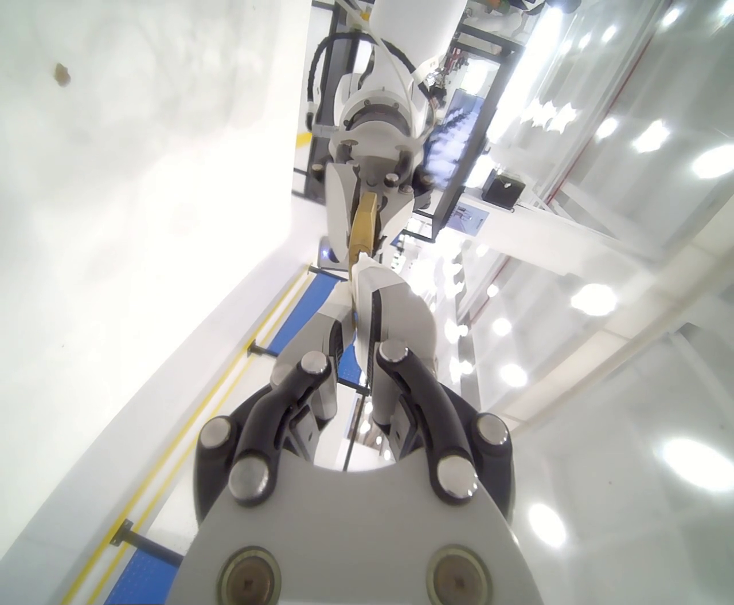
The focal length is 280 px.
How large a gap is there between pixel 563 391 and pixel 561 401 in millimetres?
177

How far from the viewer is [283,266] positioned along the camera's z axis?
2.777 metres

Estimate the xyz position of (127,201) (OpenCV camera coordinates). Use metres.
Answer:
(-0.224, -0.086, 0.254)

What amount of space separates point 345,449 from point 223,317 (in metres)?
1.468

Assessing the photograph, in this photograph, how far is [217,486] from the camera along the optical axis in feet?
0.198

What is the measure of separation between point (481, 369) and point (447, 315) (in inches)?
49.52

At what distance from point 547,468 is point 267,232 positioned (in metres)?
4.951

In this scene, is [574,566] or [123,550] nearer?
[123,550]

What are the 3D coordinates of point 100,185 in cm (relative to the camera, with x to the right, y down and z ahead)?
(-22.3, -9.1, 22.2)

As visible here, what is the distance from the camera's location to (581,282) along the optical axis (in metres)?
3.804

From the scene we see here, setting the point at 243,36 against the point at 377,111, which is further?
the point at 243,36

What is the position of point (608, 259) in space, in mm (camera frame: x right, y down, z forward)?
(3395, -433, 3598)

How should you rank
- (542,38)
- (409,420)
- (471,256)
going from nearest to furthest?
(409,420), (542,38), (471,256)

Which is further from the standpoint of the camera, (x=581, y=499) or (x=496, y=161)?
(x=496, y=161)

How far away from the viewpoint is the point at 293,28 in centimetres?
40.1

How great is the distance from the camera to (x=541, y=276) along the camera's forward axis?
4447 millimetres

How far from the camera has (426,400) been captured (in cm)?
7.4

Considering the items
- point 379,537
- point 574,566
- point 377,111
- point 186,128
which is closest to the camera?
point 379,537

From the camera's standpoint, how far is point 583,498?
317.7cm

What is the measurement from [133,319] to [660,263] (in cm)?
451.7

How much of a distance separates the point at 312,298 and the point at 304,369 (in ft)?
11.351

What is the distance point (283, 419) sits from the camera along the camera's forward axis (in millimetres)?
73

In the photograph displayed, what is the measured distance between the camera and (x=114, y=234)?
0.827 ft
